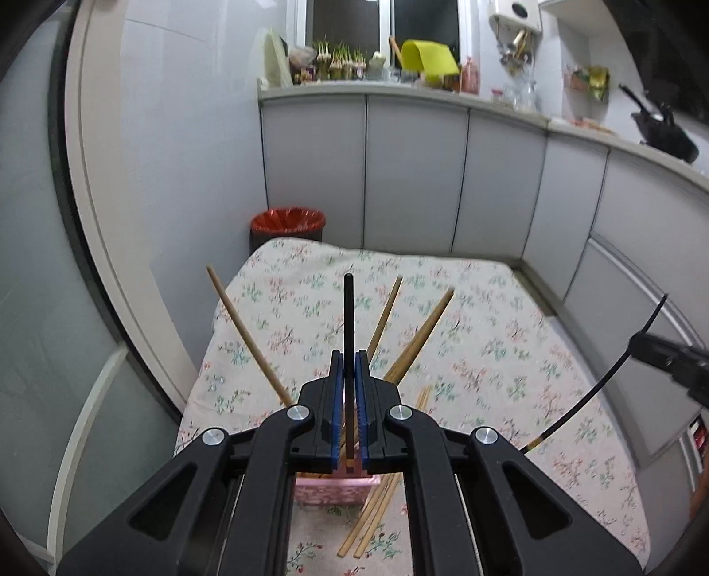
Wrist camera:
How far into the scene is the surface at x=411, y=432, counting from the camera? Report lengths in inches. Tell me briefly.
Approximately 2.6 inches.

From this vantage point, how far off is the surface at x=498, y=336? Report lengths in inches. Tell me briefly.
Looks like 16.3 inches.

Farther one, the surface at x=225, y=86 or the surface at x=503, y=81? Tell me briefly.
The surface at x=503, y=81.

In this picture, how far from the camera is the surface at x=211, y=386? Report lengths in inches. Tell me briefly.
The surface at x=211, y=386 sits about 12.5 inches away.

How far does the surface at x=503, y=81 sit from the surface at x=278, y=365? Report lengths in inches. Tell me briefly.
roughly 72.3 inches

